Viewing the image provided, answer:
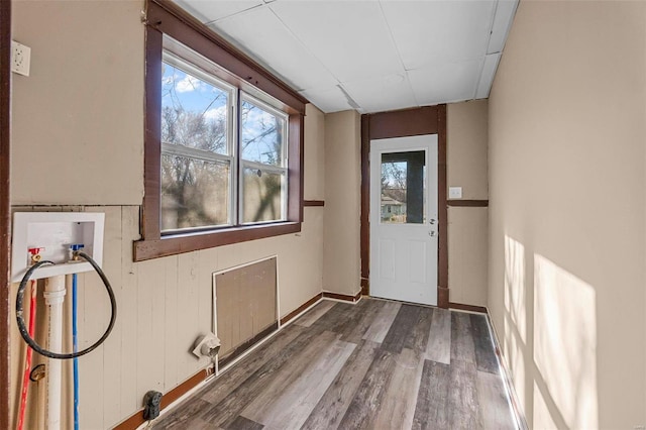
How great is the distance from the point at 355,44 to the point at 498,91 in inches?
54.2

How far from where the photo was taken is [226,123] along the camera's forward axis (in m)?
2.40

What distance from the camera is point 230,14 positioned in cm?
187

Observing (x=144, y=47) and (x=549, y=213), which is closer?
(x=549, y=213)

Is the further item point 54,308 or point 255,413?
point 255,413

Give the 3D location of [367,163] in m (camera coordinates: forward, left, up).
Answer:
(3.90, -0.62, 0.71)

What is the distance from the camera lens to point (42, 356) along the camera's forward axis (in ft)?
4.05

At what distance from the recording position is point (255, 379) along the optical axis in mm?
2092

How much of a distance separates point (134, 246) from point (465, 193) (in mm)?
3315

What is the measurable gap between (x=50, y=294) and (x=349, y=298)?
9.92 feet

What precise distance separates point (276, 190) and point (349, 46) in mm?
1542

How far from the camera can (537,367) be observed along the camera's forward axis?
1.34 m

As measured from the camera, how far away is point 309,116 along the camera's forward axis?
352 centimetres

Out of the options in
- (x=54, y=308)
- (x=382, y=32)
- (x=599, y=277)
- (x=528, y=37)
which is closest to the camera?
(x=599, y=277)

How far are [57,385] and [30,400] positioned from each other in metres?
0.12

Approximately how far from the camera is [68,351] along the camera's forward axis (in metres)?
1.32

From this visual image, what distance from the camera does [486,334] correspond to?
2818mm

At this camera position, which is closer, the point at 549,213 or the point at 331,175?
the point at 549,213

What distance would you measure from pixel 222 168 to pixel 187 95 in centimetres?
58

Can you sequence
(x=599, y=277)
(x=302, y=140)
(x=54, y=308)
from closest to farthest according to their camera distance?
(x=599, y=277)
(x=54, y=308)
(x=302, y=140)

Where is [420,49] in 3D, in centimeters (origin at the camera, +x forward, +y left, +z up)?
(229, -78, 133)

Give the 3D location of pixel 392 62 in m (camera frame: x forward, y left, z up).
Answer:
(2.48, -0.60, 1.33)

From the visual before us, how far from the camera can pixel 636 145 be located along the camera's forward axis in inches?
26.2
